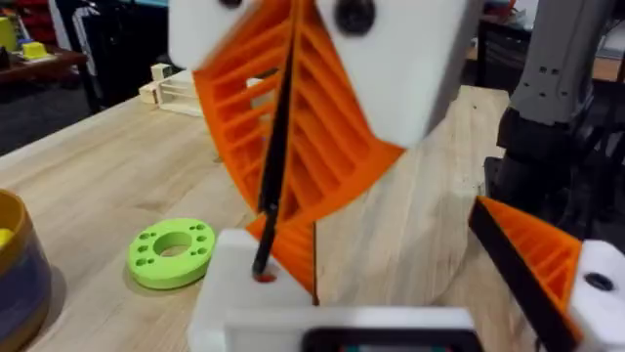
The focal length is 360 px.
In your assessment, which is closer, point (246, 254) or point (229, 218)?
point (246, 254)

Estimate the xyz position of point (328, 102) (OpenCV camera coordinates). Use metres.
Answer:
(0.006, -0.026, 0.120)

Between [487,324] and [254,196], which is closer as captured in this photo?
[254,196]

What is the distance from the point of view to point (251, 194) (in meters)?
0.151

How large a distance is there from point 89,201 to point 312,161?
43.2 centimetres

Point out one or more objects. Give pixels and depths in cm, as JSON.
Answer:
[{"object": "holder", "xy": [245, 294], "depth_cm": 12.2}]

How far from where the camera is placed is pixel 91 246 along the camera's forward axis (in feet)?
1.274

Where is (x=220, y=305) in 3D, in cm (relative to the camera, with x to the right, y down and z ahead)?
(-2.9, 4.1, 11.7)

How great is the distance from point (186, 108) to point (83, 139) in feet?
0.605

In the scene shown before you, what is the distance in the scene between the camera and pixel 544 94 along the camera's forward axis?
0.388 m

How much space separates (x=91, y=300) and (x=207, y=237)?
11.8cm

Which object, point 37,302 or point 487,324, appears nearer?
point 37,302

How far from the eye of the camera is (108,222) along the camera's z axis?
1.388 ft

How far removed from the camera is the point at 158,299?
1.095 ft

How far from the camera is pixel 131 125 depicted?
641 mm

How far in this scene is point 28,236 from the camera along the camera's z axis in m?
0.277

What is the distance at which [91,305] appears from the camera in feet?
1.071

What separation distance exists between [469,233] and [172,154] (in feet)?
1.443
